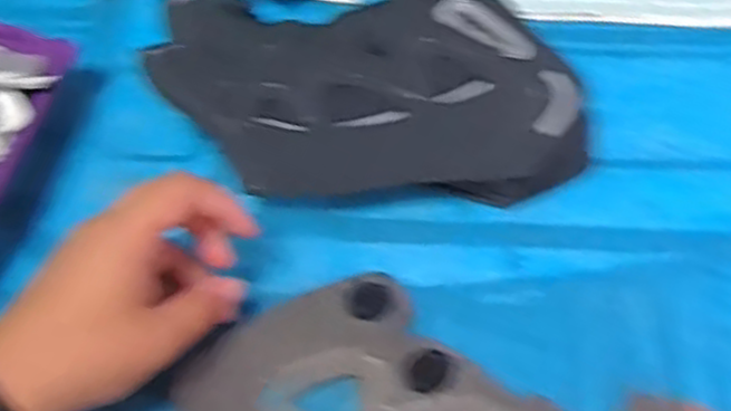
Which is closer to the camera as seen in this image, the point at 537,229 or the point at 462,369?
the point at 462,369

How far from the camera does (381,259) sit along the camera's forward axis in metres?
0.439

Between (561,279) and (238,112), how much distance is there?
0.181 metres

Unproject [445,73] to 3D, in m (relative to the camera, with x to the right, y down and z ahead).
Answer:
(0.041, -0.069, 0.450)

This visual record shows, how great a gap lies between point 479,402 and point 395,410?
37 millimetres

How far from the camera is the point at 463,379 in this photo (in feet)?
1.304

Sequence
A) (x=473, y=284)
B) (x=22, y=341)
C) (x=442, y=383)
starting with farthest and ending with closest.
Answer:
(x=473, y=284)
(x=442, y=383)
(x=22, y=341)

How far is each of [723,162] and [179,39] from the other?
0.987 ft

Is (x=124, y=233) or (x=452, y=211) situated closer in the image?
(x=124, y=233)

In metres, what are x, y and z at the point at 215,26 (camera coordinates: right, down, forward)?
(-0.081, -0.097, 0.451)

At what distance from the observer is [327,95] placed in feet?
1.449

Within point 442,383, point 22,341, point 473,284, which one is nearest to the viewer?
point 22,341

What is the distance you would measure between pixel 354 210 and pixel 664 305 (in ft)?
0.508

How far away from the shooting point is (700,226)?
1.522ft

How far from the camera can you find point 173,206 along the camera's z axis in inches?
13.77

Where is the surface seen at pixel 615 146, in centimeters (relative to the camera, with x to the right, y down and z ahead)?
(13.3, -3.3, 48.2)

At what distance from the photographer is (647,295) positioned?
0.440 metres

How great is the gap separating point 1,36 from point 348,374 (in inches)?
10.83

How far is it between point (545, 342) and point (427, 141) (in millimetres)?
113

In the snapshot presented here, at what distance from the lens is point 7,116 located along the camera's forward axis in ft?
1.422

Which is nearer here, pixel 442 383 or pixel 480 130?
pixel 442 383

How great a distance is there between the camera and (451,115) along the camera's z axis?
44.8 centimetres

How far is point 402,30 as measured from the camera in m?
0.452
